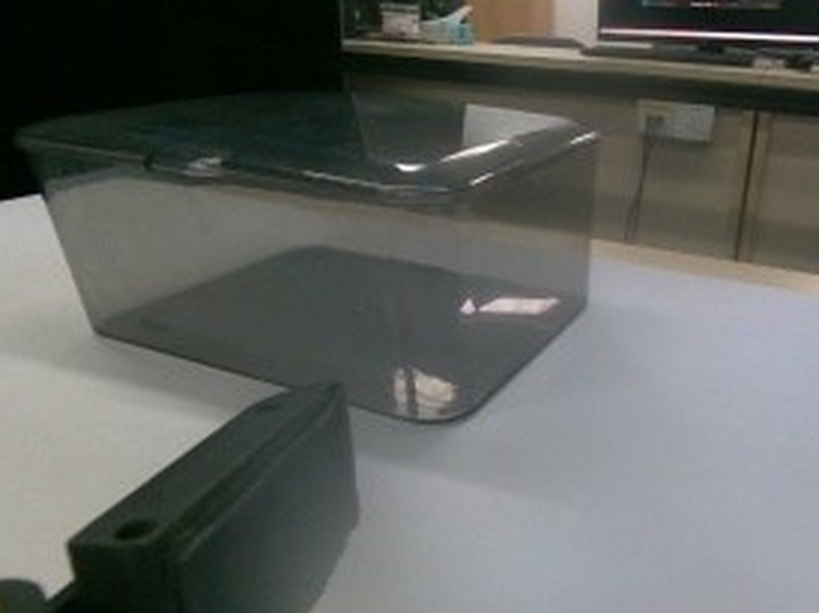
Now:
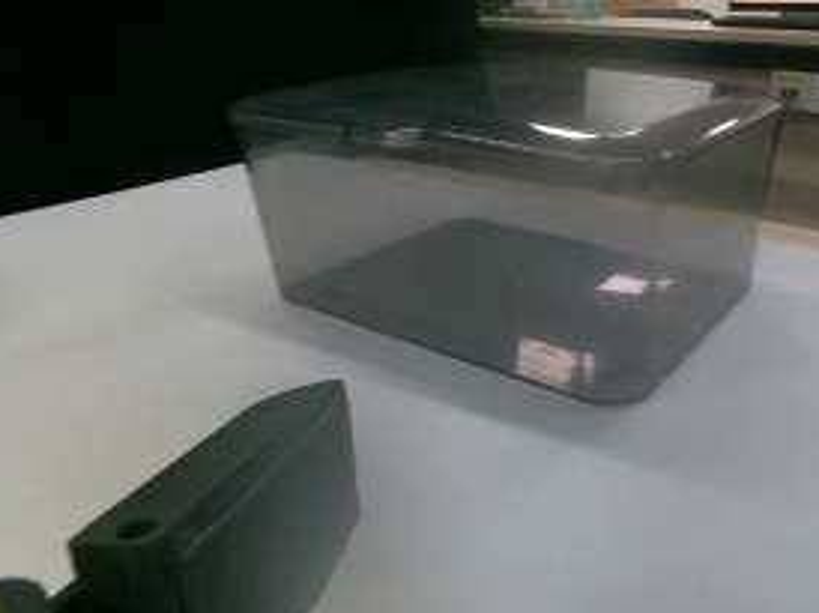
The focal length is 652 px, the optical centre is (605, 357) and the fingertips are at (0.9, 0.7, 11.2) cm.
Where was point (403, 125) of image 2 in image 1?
[207, 154]
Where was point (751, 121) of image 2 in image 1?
[564, 150]
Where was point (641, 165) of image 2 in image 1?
[445, 194]
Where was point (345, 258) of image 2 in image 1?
[160, 290]
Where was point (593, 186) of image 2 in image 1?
[401, 215]
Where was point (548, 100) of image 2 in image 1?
[366, 129]
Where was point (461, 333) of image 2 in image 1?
[285, 360]
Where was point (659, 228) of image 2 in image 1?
[474, 253]
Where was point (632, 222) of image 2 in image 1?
[444, 248]
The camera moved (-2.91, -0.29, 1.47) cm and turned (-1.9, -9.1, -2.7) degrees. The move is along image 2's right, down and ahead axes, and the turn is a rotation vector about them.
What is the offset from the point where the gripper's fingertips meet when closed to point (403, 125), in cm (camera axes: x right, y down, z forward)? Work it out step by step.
Match in image 1: (207, 154)
Lens distortion: small
With the camera's turn undone = (207, 154) rotated by (1.9, 9.1, 2.7) degrees = (344, 132)
Disparity in x = 344 - 403 = -59 px
Pixels from centre = 344 - 605 = -261 px
Depth = (focal length × move right - pixels from centre × move ahead) / disparity = (652 × (-2.91) - (-261) × 1.47) / (-59) = (-1897.32 - (-383.67)) / (-59) = -1513.65 / (-59) = 25.7 cm
Right of the camera = (x - centre x) × depth / focal length = (403 - 605) × 25.7 / 652 = -8.0 cm
Down from the camera = (y - centre y) × depth / focal length = (125 - 357) × 25.7 / 652 = -9.1 cm
From the fingertips = (right, down, depth) - fingertips = (-8.0, -9.1, 25.7) - (0.9, 0.7, 11.2) = (-8.9, -9.8, 14.5) cm
Between the fingers? no
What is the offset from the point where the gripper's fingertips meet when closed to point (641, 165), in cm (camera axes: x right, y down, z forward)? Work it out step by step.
Match in image 1: (445, 194)
Lens distortion: small
With the camera's turn undone = (445, 194) rotated by (1.9, 9.1, 2.7) degrees = (559, 170)
Disparity in x = 559 - 641 = -82 px
Pixels from centre = 559 - 605 = -46 px
Depth = (focal length × move right - pixels from centre × move ahead) / disparity = (652 × (-2.91) - (-46) × 1.47) / (-82) = (-1897.32 - (-67.62)) / (-82) = -1829.7 / (-82) = 22.3 cm
Right of the camera = (x - centre x) × depth / focal length = (641 - 605) × 22.3 / 652 = 1.2 cm
Down from the camera = (y - centre y) × depth / focal length = (165 - 357) × 22.3 / 652 = -6.6 cm
From the fingertips = (right, down, depth) - fingertips = (1.2, -6.6, 22.3) - (0.9, 0.7, 11.2) = (0.3, -7.3, 11.1) cm
Between the fingers? no
